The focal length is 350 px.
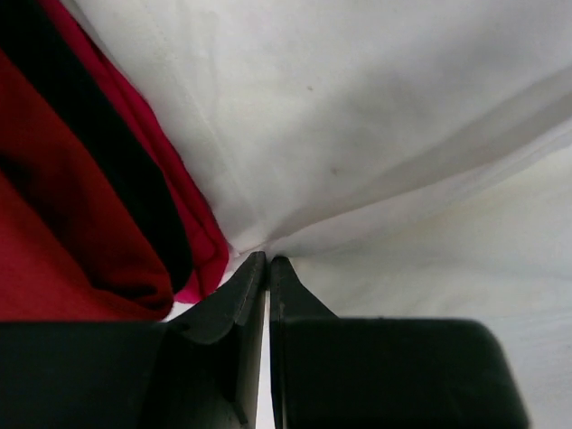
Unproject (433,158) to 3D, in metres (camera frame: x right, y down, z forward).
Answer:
(0.050, -0.019, 0.121)

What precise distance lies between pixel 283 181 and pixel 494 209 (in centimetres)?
7.8

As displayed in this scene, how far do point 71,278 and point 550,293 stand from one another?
0.160m

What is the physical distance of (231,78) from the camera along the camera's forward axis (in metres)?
0.127

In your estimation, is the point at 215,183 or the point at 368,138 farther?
the point at 215,183

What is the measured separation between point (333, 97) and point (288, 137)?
0.073ft

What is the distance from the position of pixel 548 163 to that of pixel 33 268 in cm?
15.3

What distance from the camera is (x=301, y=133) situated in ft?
0.428

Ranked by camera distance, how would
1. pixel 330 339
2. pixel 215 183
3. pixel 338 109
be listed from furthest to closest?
pixel 215 183 > pixel 338 109 > pixel 330 339

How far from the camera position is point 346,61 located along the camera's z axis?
115 millimetres

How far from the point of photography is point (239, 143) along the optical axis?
138 millimetres

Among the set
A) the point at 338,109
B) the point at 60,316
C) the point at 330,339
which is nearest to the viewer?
the point at 330,339

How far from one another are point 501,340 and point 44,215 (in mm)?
173

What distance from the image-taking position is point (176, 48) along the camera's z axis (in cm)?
12.6

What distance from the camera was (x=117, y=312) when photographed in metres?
0.096

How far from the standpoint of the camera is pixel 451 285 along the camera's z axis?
5.56 inches

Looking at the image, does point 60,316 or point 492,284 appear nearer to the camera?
point 60,316

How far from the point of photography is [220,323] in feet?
0.249

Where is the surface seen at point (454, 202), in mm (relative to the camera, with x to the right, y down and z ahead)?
(61, -4, 126)

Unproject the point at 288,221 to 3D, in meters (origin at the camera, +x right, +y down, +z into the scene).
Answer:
(0.001, 0.003, 0.149)

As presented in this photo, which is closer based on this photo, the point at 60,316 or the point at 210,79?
the point at 60,316

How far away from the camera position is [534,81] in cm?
10.1
